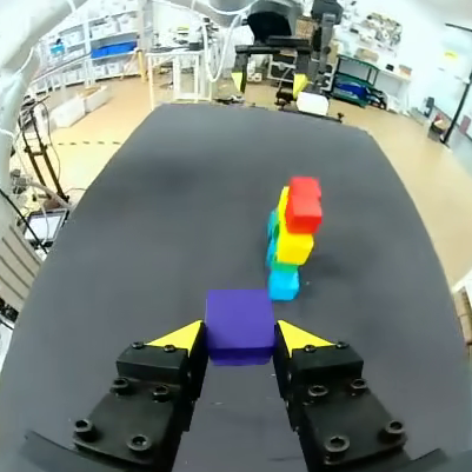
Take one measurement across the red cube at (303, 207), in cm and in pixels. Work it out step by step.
Real size ≈ 4.0 cm
Endpoints: (303, 194), (303, 233)
Size in the image = 233 - 194 = 39 px
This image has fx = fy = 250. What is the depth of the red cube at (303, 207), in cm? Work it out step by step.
Depth = focal length · real size / size in the image = 250 · 4.0 / 39 = 25.6 cm
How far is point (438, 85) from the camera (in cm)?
307.7
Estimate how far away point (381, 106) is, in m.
3.523
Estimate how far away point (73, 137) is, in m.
1.937
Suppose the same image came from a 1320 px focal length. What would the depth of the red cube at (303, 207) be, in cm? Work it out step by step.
Depth = focal length · real size / size in the image = 1320 · 4.0 / 39 = 135.4 cm
